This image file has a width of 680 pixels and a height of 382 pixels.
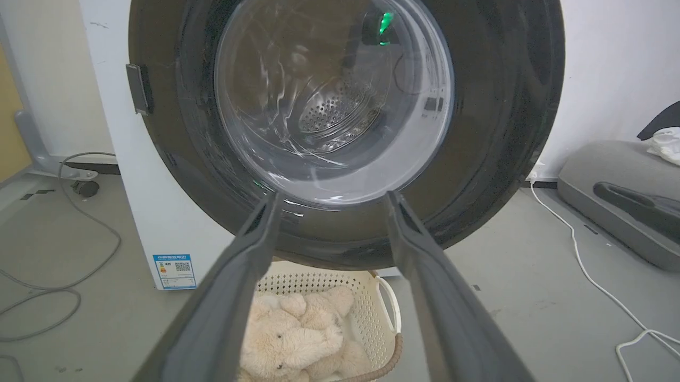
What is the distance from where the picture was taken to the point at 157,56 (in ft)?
1.016

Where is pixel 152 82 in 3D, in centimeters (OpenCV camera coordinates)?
(-23.6, -13.2, 32.1)

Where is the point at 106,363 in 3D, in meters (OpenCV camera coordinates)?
(-0.439, 0.337, 0.461)

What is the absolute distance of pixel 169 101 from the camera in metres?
0.342

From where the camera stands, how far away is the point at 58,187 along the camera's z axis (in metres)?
0.849

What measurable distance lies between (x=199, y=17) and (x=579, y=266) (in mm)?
1311

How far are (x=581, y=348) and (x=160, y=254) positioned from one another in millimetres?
1038

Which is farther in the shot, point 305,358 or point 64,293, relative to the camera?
point 64,293

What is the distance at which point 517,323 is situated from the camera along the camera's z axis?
67.8 centimetres

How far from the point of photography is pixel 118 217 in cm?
77.4

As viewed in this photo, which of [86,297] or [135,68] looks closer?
[135,68]

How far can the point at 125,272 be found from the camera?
2.053 ft

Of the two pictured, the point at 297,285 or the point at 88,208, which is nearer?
the point at 297,285

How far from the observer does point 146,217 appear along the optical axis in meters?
0.460

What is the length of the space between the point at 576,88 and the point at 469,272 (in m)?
1.010

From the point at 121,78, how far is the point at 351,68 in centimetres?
33.5

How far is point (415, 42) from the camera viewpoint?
1.310ft
